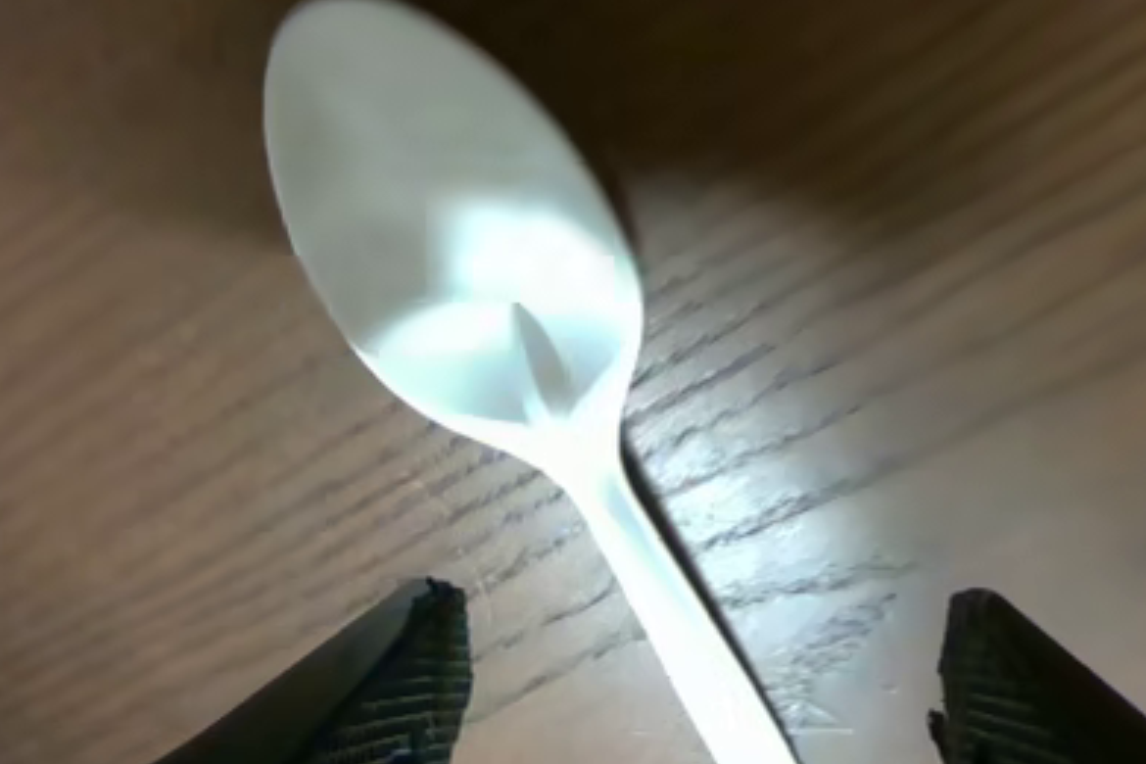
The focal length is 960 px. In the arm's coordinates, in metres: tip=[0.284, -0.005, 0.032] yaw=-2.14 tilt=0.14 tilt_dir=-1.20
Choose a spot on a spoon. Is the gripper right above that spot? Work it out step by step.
Spoon: pixel (456, 239)
Going straight down, the gripper lands at: (673, 448)
Offset right in the image ≈ -0.027 m
Offset up in the image ≈ 0.034 m
Image right, in the arm's axes = (cos(yaw), sin(yaw)) = (cos(-2.14), sin(-2.14)) = (-0.539, -0.842)
Image up, in the arm's axes = (-sin(yaw), cos(yaw)) = (0.842, -0.539)
Move = offset right × image right + offset up × image up = -0.027 × (-0.539, -0.842) + 0.034 × (0.842, -0.539) = (0.043, 0.004) m
New position = tip + move = (0.284, -0.005) + (0.043, 0.004) = (0.327, -0.001) m
Length of the move = √(0.043² + 0.004²) = 0.043 m
Lined up (within 0.02 m)? 0.043 ≥ 0.02, so no
